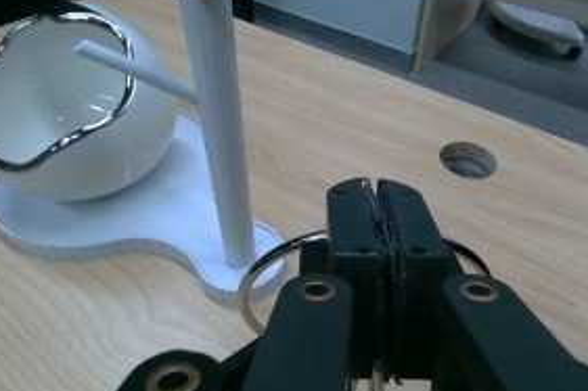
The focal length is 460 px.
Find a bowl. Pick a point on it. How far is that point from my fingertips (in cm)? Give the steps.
Where the fingertips would meet: pixel (365, 222), depth ≈ 11.2 cm
Bowl: pixel (97, 126), depth ≈ 26.6 cm
Ahead = object depth − fingertip depth = 26.6 − 11.2 = 15.4 cm
Right of the fingertips ≈ -14.5 cm
Down from the fingertips ≈ -4.5 cm
Total distance = √(ahead² + right² + down²) = √(15.4² + (-14.5)² + (-4.5)²) = 21.6 cm
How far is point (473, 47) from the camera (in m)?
1.84
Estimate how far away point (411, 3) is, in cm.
152.4
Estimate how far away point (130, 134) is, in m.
0.28
